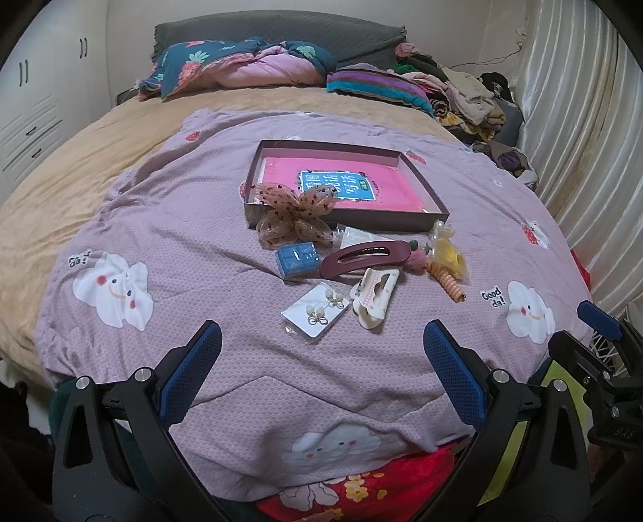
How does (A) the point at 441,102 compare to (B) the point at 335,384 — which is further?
(A) the point at 441,102

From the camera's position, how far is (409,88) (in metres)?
1.068

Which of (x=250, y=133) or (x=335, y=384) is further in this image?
(x=250, y=133)

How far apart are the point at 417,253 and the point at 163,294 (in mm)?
302

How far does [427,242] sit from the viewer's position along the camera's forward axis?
34.4cm

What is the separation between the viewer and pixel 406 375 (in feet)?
0.700

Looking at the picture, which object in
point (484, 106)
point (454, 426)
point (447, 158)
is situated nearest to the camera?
point (454, 426)

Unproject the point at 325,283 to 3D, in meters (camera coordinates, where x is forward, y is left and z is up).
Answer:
(0.275, -0.005, -0.030)

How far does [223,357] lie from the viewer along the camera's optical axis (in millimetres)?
202

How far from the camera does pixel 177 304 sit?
0.226 meters

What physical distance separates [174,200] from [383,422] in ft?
1.363

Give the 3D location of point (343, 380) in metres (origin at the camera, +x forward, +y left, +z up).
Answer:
(0.198, -0.020, -0.110)

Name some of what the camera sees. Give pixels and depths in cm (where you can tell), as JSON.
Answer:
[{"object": "bag", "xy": [448, 255], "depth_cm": 29.8}, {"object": "blue box", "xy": [297, 261], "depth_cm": 26.3}, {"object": "red floral cover", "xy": [362, 486]}, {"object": "earring card", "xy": [316, 313], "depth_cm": 23.3}, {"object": "orange spiral tie", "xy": [448, 281]}, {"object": "shallow dark tray", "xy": [436, 203], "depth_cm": 37.7}]

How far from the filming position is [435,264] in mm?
299

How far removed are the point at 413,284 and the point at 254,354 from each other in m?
0.200

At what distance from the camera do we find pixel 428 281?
0.297 metres

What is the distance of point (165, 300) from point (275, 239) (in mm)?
147

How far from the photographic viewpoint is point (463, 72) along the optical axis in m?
1.529
